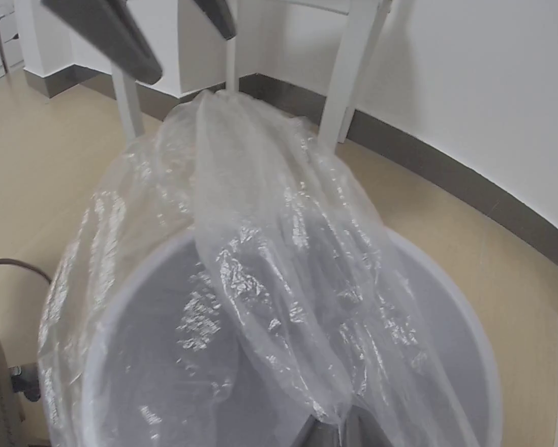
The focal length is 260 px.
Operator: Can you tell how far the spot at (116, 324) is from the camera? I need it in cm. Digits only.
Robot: 11.5
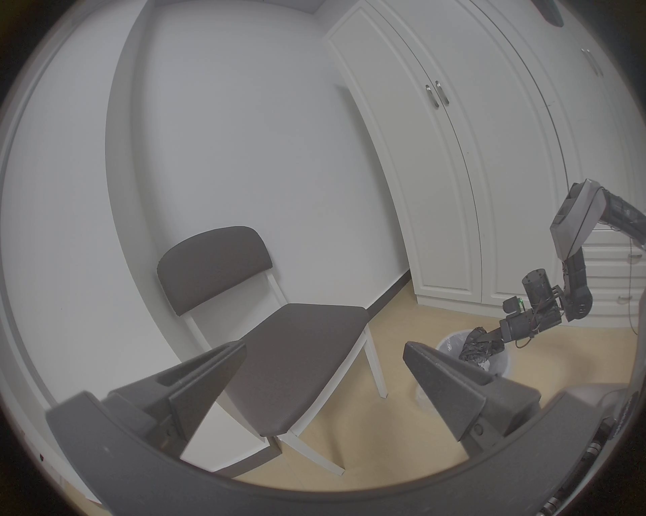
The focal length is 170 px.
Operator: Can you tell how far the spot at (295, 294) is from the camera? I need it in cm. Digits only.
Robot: 79.1
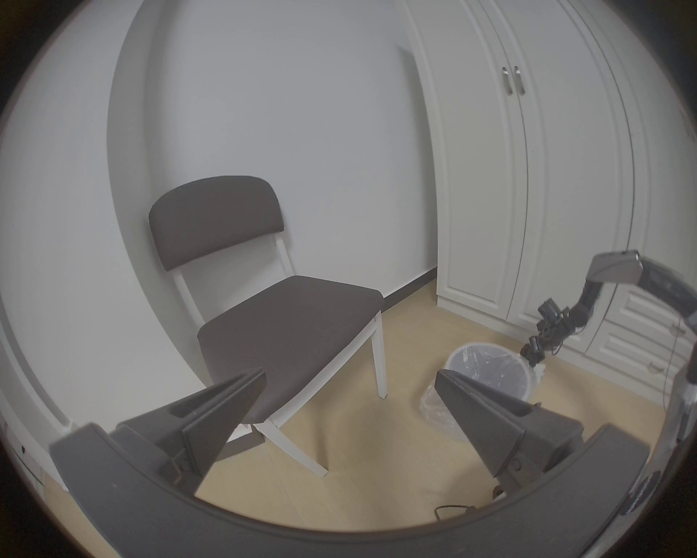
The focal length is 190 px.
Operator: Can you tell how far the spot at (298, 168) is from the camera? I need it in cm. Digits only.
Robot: 61.6
